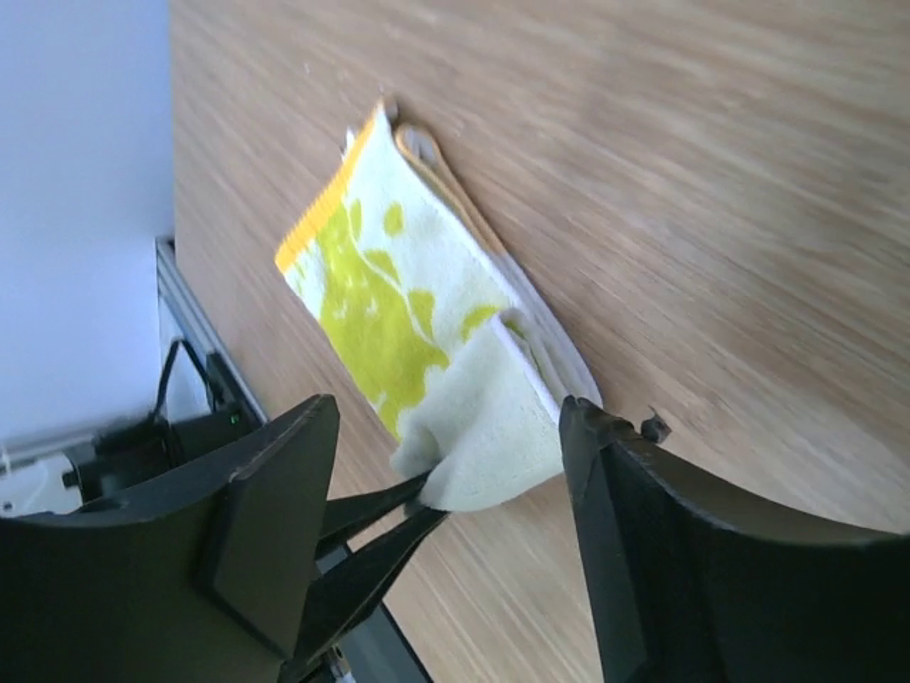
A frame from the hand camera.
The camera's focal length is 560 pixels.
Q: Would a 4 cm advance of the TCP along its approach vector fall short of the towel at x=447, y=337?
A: Yes
